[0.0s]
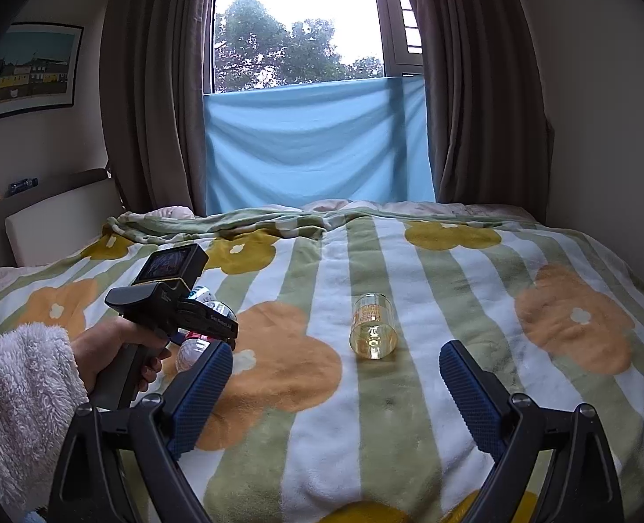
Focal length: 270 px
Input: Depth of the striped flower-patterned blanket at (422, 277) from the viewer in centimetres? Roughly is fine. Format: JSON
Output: {"answer_cm": 46}
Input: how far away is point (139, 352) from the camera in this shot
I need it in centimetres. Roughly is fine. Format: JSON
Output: {"answer_cm": 20}
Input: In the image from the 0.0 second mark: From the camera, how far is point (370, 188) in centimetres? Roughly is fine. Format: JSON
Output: {"answer_cm": 119}
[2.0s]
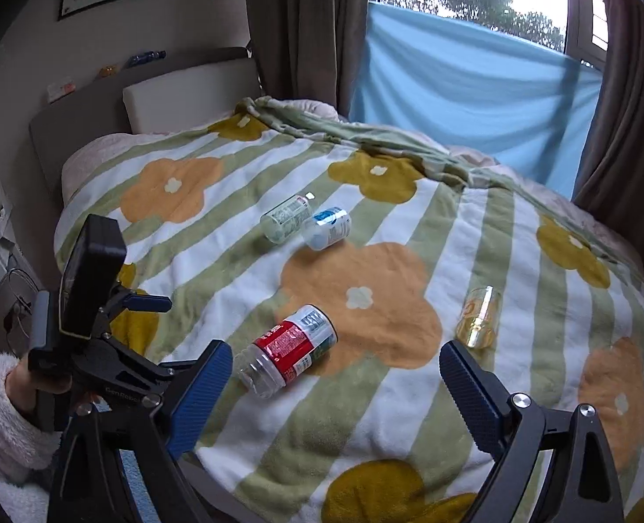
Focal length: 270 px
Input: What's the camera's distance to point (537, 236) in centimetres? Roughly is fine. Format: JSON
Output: {"answer_cm": 44}
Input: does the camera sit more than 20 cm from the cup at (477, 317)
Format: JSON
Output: {"answer": true}
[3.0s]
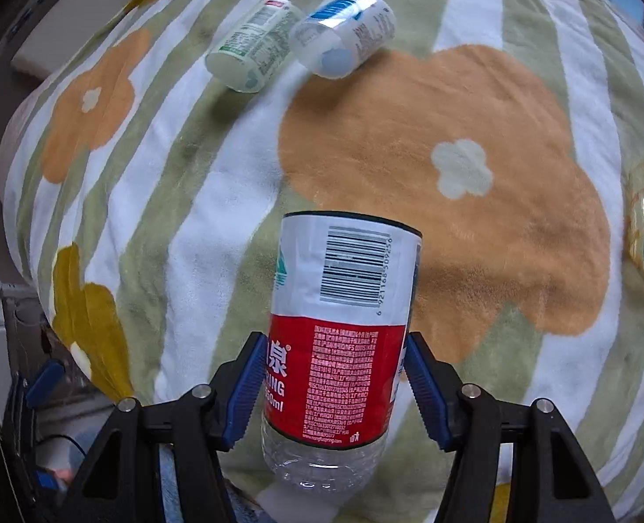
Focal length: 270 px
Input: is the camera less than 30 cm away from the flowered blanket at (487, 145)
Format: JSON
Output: {"answer": true}
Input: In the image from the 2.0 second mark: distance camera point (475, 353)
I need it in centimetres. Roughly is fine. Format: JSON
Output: {"answer_cm": 31}
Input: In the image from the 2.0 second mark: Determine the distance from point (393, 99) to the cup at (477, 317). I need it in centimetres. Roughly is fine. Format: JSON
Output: {"answer_cm": 105}
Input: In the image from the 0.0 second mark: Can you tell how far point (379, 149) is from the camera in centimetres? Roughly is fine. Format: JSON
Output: {"answer_cm": 112}
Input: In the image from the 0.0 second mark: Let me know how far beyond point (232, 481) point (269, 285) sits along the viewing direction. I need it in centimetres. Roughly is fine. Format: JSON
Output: {"answer_cm": 35}
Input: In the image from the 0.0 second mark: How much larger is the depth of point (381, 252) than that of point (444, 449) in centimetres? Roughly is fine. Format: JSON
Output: {"answer_cm": 37}
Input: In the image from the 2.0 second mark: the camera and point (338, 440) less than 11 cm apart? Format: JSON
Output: {"answer": false}
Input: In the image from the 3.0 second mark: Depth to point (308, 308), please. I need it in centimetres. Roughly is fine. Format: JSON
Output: {"answer_cm": 8}
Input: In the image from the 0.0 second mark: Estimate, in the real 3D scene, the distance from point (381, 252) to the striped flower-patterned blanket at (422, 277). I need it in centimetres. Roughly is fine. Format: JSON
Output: {"answer_cm": 11}
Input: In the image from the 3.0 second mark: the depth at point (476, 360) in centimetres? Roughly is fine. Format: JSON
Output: {"answer_cm": 13}
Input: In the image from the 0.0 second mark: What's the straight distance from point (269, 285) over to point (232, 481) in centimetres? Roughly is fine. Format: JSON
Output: {"answer_cm": 38}
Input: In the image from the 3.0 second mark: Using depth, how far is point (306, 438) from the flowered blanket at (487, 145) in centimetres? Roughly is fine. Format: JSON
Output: {"answer_cm": 19}
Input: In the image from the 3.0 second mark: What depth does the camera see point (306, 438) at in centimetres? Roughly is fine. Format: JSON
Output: {"answer_cm": 8}
